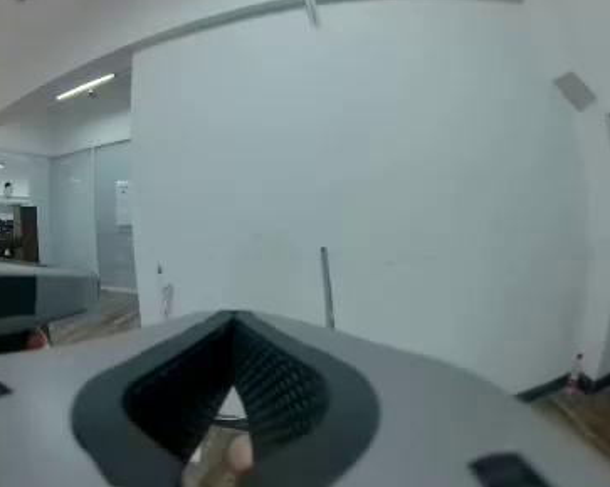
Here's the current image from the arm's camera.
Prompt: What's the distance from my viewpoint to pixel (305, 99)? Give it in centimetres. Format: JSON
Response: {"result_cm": 95.5}

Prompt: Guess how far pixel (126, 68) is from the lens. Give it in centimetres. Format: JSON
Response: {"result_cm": 102.4}

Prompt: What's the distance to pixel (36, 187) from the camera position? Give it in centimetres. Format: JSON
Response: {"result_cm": 257.1}

